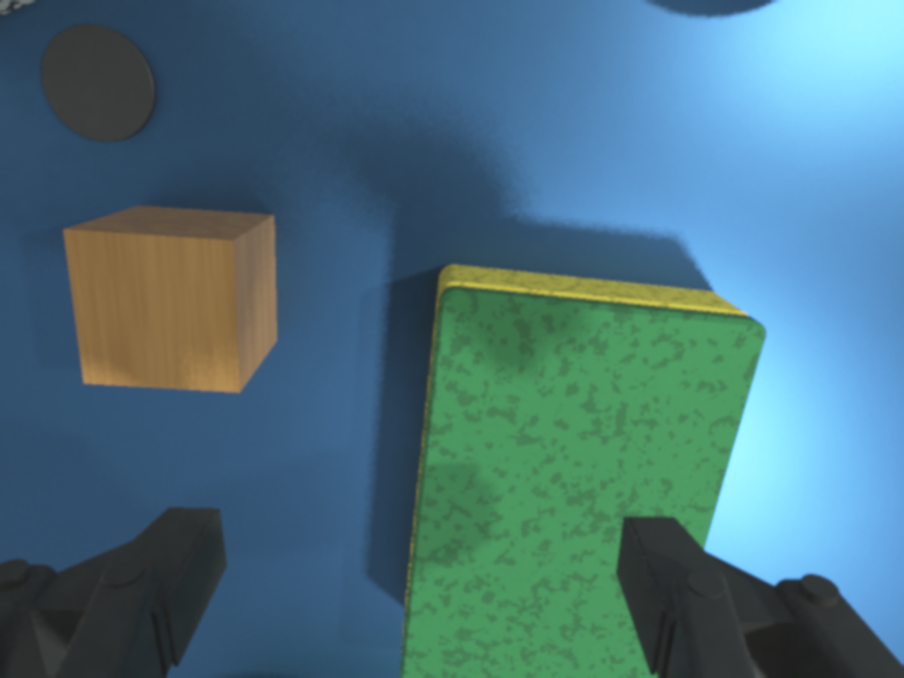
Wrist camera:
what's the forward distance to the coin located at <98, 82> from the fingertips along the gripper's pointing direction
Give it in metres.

0.061 metres.

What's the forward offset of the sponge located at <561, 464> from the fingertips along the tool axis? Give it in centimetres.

3.8 centimetres.

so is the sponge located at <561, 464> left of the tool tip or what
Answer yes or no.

No.

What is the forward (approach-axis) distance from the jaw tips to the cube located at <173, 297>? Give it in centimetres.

3.2 centimetres.

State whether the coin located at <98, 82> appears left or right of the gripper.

Left.

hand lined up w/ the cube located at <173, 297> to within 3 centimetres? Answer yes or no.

No.

